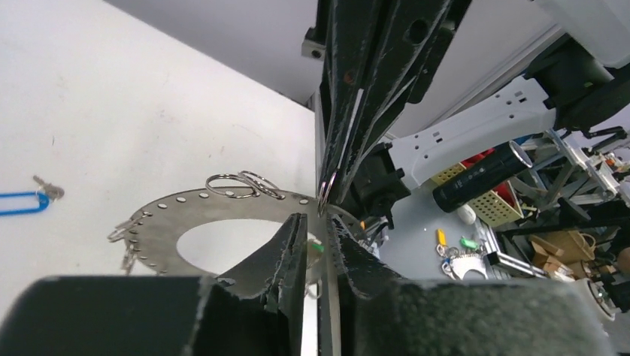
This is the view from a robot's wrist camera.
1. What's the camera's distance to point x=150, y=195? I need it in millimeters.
It's 385 millimeters away.
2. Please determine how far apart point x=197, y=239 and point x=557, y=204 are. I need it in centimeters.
I get 367.3 centimeters.
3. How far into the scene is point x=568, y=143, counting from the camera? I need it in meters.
It's about 2.644 meters away.
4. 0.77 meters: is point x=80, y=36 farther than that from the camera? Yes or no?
no
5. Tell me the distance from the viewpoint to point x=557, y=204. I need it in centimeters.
Around 308.8 centimeters.
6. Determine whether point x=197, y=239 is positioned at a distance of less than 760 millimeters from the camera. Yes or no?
yes
